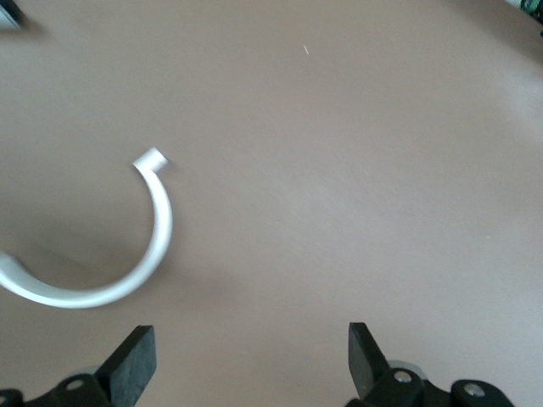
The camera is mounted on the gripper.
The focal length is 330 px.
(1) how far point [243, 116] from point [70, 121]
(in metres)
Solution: 0.169 m
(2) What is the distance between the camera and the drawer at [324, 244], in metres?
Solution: not found
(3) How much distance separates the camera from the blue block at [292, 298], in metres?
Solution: not found
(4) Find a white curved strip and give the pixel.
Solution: [157, 230]
